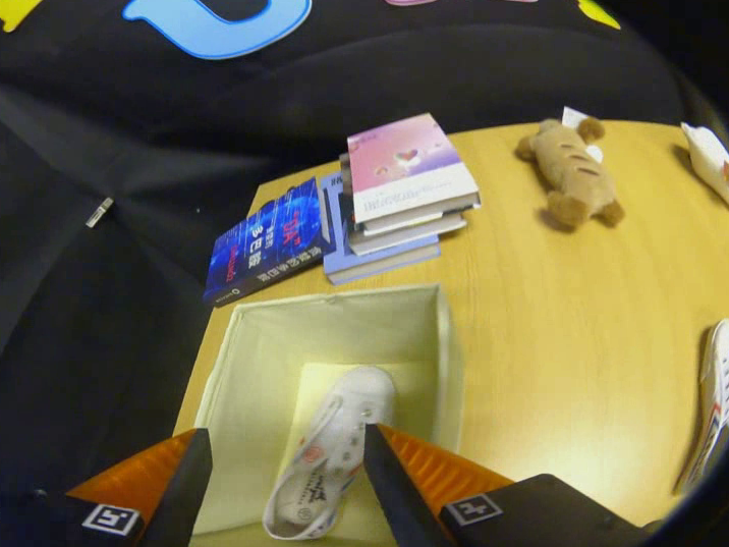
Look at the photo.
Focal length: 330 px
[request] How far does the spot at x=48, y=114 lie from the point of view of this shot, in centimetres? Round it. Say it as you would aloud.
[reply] forty-eight centimetres
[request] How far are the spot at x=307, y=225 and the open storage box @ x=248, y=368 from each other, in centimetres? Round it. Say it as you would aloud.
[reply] twenty-eight centimetres
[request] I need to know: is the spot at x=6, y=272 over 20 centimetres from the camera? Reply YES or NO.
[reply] YES
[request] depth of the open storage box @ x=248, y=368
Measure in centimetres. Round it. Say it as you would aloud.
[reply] thirty centimetres
